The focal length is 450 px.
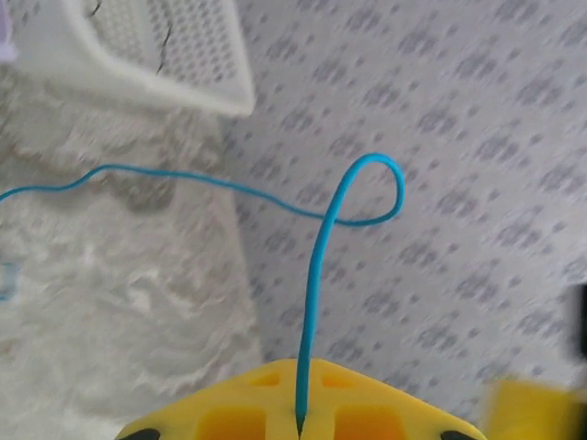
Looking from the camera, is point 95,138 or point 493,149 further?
point 493,149

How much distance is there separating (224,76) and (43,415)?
1.178 ft

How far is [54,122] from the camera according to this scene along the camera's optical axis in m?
0.357

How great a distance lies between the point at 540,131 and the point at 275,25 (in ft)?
1.351

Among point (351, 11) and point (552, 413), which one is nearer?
point (552, 413)

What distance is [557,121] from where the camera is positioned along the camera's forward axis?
563 millimetres

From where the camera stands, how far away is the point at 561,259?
1.843 ft

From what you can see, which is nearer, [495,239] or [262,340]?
[495,239]

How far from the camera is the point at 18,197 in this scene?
31.4 centimetres

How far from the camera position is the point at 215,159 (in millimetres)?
608

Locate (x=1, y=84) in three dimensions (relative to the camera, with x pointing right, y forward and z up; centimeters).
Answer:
(-21.1, 31.9, 9.8)

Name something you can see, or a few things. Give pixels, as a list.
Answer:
- blue cable (310,308)

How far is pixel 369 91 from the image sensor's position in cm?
64.3

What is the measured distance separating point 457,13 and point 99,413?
24.66 inches

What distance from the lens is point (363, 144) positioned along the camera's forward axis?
0.645 meters

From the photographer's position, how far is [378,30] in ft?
2.099

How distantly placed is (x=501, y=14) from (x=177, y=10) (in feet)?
1.368

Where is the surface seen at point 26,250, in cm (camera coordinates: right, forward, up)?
(-18.7, 31.1, -2.1)
